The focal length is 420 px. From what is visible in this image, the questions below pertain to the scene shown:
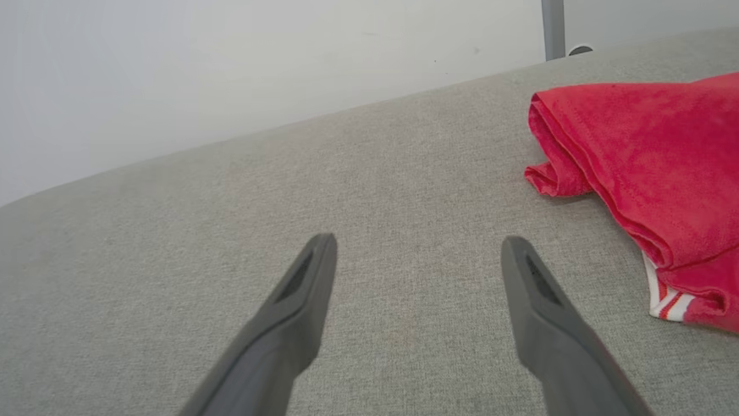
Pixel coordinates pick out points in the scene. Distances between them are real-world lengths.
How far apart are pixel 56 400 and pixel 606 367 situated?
1.108ft

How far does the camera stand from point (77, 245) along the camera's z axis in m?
0.423

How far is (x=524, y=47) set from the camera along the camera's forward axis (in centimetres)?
60.9

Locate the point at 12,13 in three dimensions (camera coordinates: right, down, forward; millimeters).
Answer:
(-539, -295, 665)

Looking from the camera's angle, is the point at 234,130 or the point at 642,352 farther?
the point at 234,130

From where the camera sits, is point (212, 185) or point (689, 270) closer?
point (689, 270)

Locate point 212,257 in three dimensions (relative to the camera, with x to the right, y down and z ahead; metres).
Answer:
(-0.117, 0.037, 0.329)

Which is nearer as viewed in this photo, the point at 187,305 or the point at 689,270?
the point at 689,270

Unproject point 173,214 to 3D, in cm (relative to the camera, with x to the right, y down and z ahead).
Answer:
(-17.8, 0.6, 40.2)

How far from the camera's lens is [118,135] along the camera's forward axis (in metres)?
0.786

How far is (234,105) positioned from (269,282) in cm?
51.4

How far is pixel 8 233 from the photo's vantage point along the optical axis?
535 mm

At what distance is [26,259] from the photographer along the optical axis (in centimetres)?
44.5

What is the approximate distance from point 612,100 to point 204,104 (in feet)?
2.153

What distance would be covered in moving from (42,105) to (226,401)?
903 millimetres

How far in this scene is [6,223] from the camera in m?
0.578

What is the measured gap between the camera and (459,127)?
354mm

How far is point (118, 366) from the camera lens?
0.930 ft

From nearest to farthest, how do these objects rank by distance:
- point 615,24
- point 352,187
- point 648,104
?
point 648,104 → point 352,187 → point 615,24

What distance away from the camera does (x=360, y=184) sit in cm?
33.5

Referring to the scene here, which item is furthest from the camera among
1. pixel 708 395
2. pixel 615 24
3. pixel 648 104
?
pixel 615 24

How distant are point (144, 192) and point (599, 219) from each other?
0.447 m

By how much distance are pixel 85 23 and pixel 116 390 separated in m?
0.618
